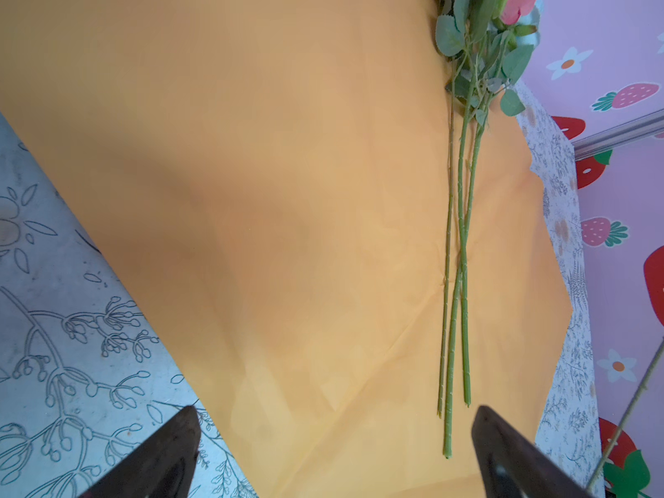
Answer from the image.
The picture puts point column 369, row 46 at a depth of 10.6 inches.
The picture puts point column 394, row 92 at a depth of 11.1 inches.
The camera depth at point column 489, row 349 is 12.9 inches.
